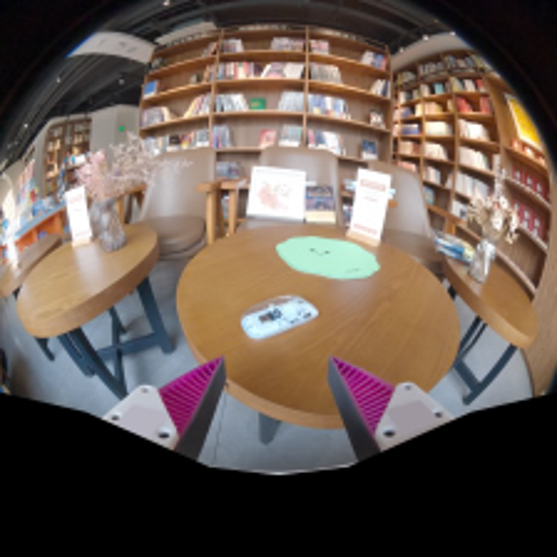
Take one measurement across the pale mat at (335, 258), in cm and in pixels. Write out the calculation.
True span ≈ 23.9 cm
Opposite edges: (278, 253), (375, 262)
Span in the image = √((375 - 278)² + (262 - 253)²) = 97 px
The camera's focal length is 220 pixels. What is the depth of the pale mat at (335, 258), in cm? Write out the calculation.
Distance from the camera = focal length × true span / span in the image = 220 × 23.9 / 97 = 54.2 cm
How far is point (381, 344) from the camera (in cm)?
27.9
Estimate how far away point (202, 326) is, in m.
0.294
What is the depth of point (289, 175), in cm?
108.4
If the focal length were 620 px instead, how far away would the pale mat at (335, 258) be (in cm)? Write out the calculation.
Distance from the camera = focal length × true span / span in the image = 620 × 23.9 / 97 = 152.8 cm
